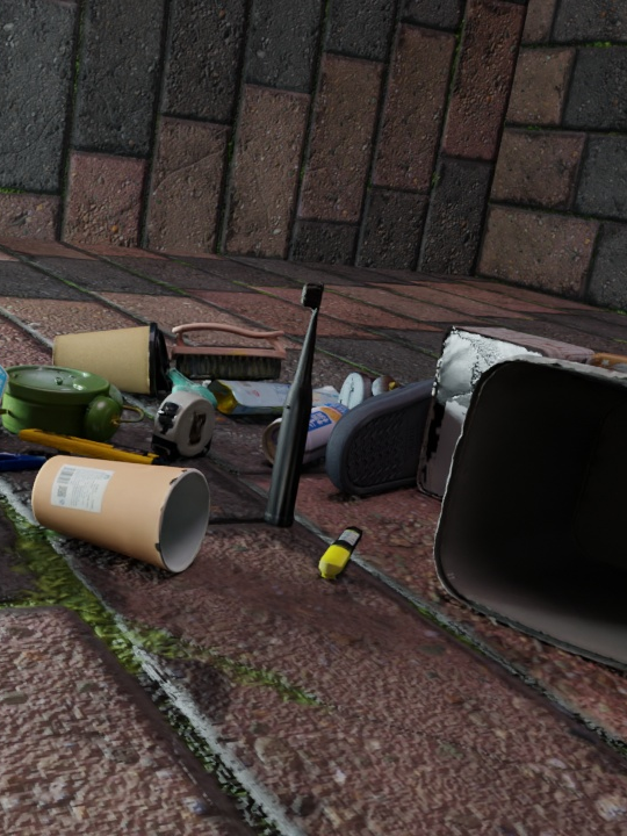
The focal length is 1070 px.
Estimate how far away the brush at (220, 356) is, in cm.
134.2
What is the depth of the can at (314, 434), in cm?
113.9
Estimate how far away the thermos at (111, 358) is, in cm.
131.4
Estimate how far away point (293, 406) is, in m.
0.89
